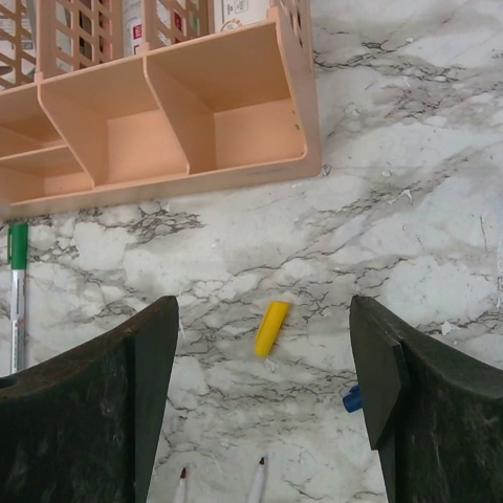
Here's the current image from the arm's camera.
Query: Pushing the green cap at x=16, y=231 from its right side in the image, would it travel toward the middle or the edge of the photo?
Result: The edge
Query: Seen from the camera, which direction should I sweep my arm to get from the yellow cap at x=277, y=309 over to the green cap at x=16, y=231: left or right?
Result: Left
